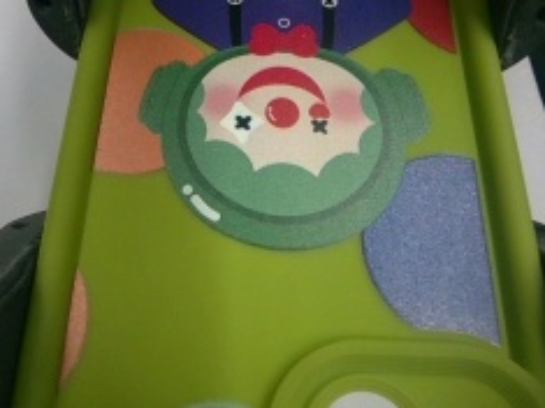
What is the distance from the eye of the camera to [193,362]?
65 millimetres

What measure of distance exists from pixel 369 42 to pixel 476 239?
37mm

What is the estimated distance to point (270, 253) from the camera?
0.072 meters

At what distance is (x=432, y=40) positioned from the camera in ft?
0.291

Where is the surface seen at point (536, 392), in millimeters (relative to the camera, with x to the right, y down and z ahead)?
(32, 23, 65)

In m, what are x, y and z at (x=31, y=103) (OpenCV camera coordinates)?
(-0.090, -0.038, 0.180)

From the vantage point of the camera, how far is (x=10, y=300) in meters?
0.061

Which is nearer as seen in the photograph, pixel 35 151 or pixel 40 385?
pixel 40 385

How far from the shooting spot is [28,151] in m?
0.173

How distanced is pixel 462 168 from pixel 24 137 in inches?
6.05

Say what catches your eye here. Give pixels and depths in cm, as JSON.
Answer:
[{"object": "case", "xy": [279, 272], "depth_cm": 7.1}]

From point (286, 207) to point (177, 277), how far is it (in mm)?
19

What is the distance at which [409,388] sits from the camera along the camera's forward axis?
2.57 inches

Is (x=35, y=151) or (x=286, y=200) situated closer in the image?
(x=286, y=200)

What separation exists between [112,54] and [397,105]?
4.9 centimetres

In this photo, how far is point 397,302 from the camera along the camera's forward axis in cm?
7.1

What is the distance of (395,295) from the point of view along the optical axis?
7.1cm
